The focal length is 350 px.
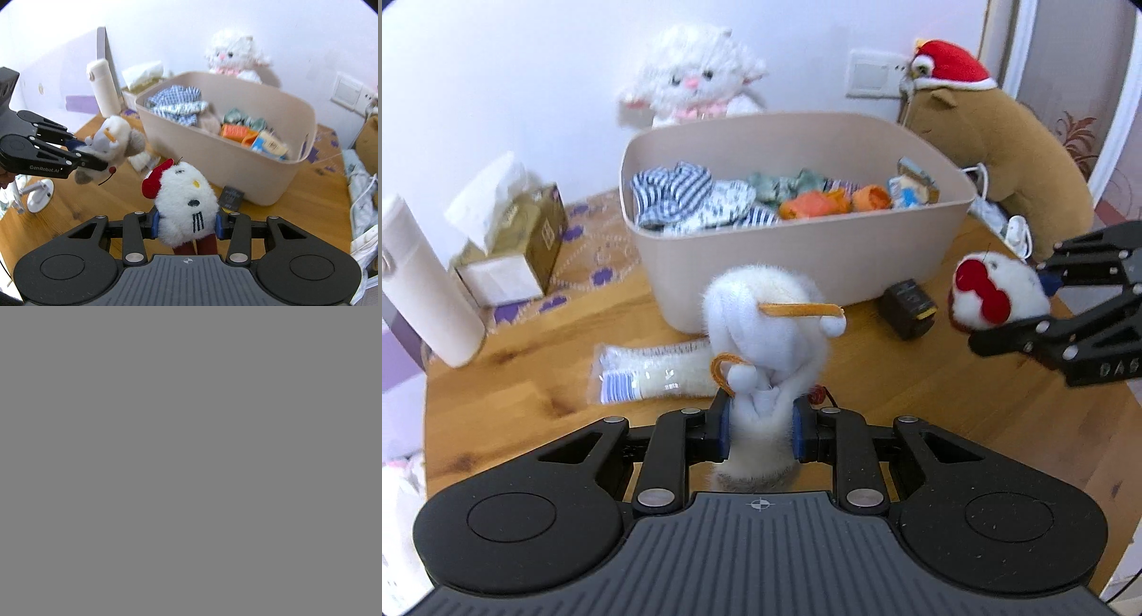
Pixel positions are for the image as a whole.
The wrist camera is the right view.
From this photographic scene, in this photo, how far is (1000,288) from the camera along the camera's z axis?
15.3 centimetres

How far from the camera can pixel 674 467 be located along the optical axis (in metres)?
0.072

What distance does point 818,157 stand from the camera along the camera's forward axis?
0.399m

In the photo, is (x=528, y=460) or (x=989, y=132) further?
(x=989, y=132)

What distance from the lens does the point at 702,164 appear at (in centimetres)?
36.7

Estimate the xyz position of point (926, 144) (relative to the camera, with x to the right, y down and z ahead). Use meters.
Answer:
(0.175, -0.176, 0.318)

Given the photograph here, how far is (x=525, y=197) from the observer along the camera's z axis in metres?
0.331

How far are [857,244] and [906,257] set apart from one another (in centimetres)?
6.4

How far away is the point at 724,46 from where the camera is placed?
1.008ft

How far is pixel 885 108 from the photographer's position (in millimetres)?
576

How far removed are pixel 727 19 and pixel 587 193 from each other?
1.035 feet

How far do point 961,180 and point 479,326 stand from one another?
50.3 centimetres

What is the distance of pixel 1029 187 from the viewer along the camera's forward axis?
0.451m

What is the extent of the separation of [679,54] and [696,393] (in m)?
0.333

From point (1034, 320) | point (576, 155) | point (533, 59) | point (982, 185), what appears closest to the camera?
point (1034, 320)

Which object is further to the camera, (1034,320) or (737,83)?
(737,83)

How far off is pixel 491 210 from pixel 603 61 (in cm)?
22.6

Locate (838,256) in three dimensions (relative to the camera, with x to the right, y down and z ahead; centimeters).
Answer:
(5.5, -3.9, 24.6)

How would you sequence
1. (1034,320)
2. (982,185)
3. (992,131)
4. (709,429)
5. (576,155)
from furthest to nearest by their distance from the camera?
(982,185), (992,131), (576,155), (1034,320), (709,429)

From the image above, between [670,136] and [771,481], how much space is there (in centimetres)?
33.4

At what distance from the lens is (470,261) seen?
269 millimetres

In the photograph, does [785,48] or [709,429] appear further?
[785,48]

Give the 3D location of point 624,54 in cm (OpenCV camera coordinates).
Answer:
(-16.9, -32.0, 33.2)
